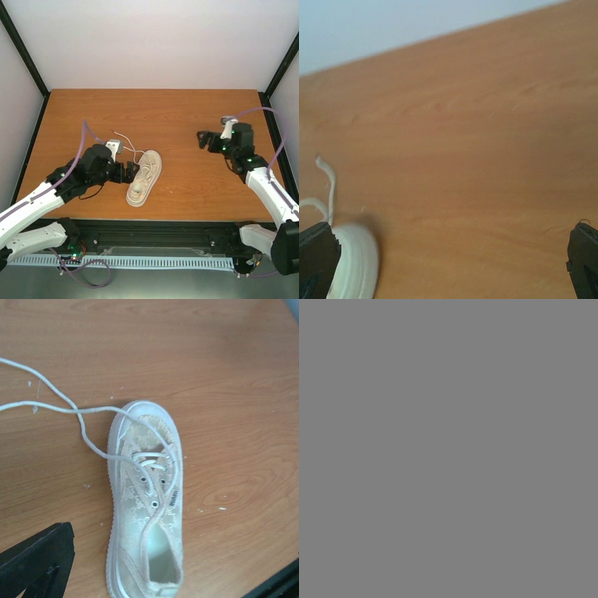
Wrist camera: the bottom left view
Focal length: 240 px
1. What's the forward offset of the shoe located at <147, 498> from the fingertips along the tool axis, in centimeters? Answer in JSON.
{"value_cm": 14.1}
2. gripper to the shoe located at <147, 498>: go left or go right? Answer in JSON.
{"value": "left"}
